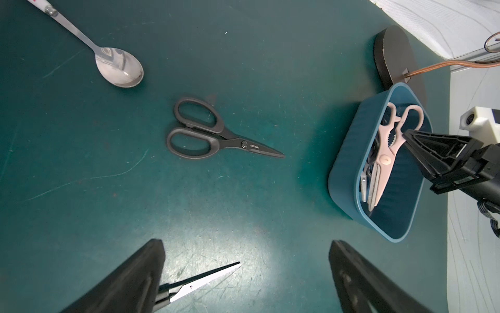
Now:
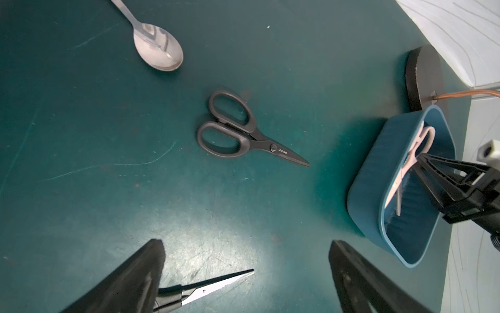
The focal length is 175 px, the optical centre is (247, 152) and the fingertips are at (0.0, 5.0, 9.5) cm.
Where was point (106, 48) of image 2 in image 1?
[72, 74]
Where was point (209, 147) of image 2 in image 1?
[179, 151]
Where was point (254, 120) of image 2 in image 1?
[222, 121]
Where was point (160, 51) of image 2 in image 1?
[119, 70]
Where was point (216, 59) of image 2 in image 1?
[178, 70]
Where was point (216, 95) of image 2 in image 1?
[180, 102]
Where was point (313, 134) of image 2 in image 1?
[284, 126]
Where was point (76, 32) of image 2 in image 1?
[43, 64]
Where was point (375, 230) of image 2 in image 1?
[355, 210]
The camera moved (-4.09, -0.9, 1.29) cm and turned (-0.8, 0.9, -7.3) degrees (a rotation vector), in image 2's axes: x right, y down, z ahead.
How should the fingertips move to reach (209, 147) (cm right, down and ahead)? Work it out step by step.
In image 1: (179, 151)
Lens distortion: small
Corrected for the turn = (179, 151) rotated by (0.8, -0.9, 7.3) degrees = (177, 140)
Disparity in x = 177 - 209 = -32 px
Pixels from centre = 177 - 247 = -70 px
Depth = (focal length · move right - pixels from centre · move ahead) / disparity = (175 · (-4.09) - (-70) · 1.29) / (-32) = (-715.75 - (-90.3)) / (-32) = -625.45 / (-32) = 19.5 cm
Right of the camera = (x - centre x) · depth / focal length = (209 - 247) · 19.5 / 175 = -4.2 cm
Down from the camera = (y - centre y) · depth / focal length = (147 - 152) · 19.5 / 175 = -0.6 cm
Offset = (right, down, depth) - fingertips = (-4.2, -0.6, 19.5) - (0.0, 5.0, 9.5) = (-4.2, -5.6, 10.0) cm
Would the fingertips close on that exact spot? no
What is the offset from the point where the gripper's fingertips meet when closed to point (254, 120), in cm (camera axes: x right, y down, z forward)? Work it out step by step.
In image 1: (222, 121)
Lens distortion: small
Corrected for the turn = (222, 121) rotated by (0.8, -0.9, 7.3) degrees = (223, 115)
Disparity in x = 223 - 254 = -31 px
Pixels from centre = 223 - 247 = -24 px
Depth = (focal length · move right - pixels from centre · move ahead) / disparity = (175 · (-4.09) - (-24) · 1.29) / (-31) = (-715.75 - (-30.96)) / (-31) = -684.79 / (-31) = 22.1 cm
Right of the camera ≈ 0.9 cm
Down from the camera ≈ -3.7 cm
Offset = (right, down, depth) - fingertips = (0.9, -3.7, 22.1) - (0.0, 5.0, 9.5) = (0.9, -8.7, 12.6) cm
Would the fingertips close on that exact spot? no
